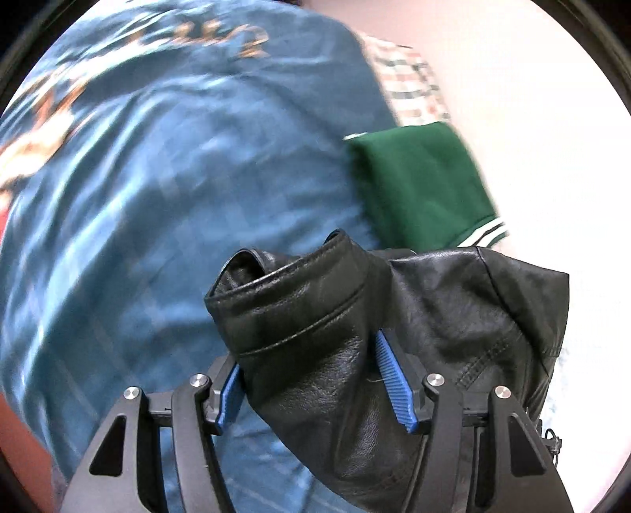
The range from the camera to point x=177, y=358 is 21.4cm.
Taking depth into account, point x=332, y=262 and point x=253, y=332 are 4.4cm apart.
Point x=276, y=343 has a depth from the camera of 9.4cm.
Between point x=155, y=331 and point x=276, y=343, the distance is 19.3cm.
